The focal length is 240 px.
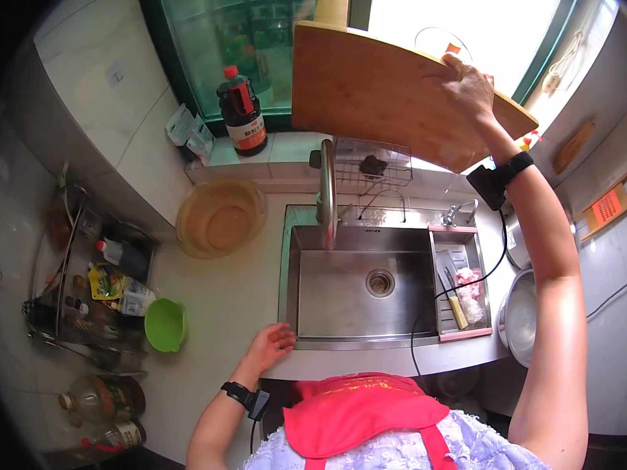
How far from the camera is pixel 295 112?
19.40 inches

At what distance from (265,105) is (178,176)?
1.204ft

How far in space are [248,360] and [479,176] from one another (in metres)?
0.55

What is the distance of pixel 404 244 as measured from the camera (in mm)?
1007

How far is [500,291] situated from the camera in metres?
0.62

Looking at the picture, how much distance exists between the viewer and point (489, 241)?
27.54 inches

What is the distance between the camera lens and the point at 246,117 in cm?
58.4

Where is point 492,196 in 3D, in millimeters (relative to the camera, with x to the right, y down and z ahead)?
(257, -60, 278)

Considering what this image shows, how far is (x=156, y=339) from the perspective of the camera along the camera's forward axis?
1.716 feet

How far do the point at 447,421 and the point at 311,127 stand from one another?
2.064ft

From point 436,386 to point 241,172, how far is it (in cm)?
133.9

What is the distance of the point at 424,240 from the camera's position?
971 mm

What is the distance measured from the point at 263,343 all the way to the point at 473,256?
0.73m

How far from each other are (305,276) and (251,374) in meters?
0.65

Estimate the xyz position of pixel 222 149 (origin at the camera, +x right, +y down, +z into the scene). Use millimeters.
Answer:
(-564, -522, 1348)

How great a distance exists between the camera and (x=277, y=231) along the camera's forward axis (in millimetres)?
731

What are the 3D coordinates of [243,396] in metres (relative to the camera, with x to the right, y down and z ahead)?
(-0.149, 0.319, 0.392)

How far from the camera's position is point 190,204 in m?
0.71

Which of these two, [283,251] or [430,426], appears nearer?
[430,426]
